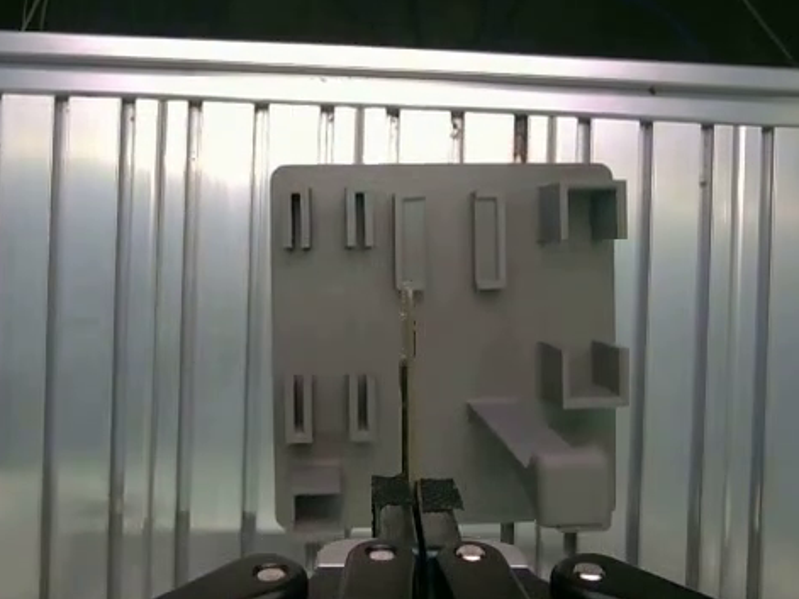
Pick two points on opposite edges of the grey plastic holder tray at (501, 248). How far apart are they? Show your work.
True size ≈ 19.9 cm
Opposite edges: (274, 352), (620, 348)
Size in pixels = sqrt((620 - 274)^2 + (352 - 348)^2) = 346 px
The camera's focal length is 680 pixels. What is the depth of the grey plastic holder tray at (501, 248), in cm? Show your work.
Distance = focal length * true size / size in pixels = 680 * 19.9 / 346 = 39.1 cm
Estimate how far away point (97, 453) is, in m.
0.402
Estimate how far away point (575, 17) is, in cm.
126.2
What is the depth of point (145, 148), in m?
0.404
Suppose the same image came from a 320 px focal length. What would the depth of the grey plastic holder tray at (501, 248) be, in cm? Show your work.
Distance = focal length * true size / size in pixels = 320 * 19.9 / 346 = 18.4 cm
